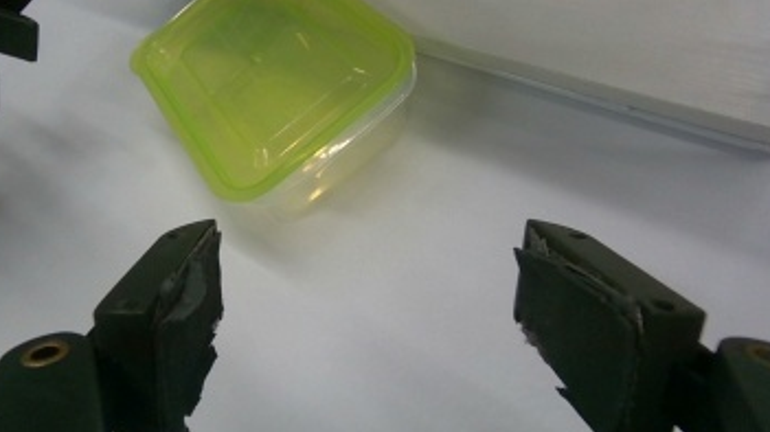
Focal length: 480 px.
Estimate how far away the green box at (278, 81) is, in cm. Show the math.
Physical size ≈ 11.0 cm
Edges: (190, 153), (371, 7)
Size in the image = √((371 - 190)² + (153 - 7)²) = 233 px
Depth = focal length · physical size / size in the image = 480 · 11.0 / 233 = 22.7 cm
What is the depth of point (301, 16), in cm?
25.5
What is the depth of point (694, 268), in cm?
17.4
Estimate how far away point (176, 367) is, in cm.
7.4
